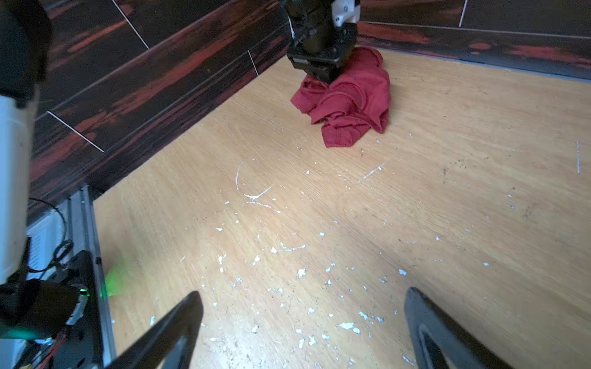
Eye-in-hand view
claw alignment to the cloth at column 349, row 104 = 9 centimeters to the right, then 4 centimeters up
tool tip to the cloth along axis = 30 centimeters
